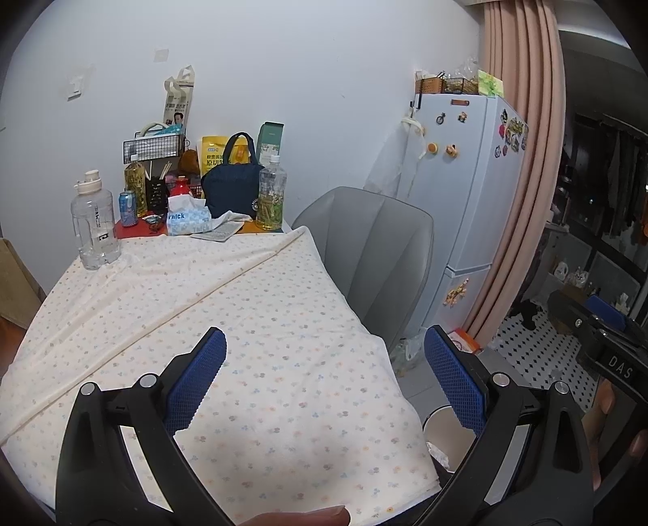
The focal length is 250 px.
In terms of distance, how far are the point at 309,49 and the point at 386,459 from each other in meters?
1.390

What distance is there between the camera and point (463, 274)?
112.0 centimetres

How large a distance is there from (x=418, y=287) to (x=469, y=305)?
3.326ft

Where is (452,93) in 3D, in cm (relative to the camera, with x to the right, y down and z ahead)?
(64.3, -83.1, 91.8)

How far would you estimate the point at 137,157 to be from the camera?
65.9 cm

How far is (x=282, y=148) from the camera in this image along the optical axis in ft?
3.510

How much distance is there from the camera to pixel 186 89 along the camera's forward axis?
701mm

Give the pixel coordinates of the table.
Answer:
(209,321)

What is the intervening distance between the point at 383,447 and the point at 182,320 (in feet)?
1.177

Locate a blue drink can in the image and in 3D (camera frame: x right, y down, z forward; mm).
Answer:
(128, 208), at (-639, -165, 615)

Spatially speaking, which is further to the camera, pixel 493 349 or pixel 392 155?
pixel 493 349

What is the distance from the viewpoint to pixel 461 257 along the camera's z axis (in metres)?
1.040

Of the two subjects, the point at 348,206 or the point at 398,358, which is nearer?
the point at 348,206

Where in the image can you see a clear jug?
(95, 221)

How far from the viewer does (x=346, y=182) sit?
4.177 ft

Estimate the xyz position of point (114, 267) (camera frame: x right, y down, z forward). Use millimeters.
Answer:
(-480, 19, 422)

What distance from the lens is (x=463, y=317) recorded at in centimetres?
138.0

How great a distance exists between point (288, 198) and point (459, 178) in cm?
83.0

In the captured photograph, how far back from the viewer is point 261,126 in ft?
3.213

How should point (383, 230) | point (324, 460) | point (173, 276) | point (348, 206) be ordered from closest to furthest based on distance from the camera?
point (324, 460), point (173, 276), point (383, 230), point (348, 206)
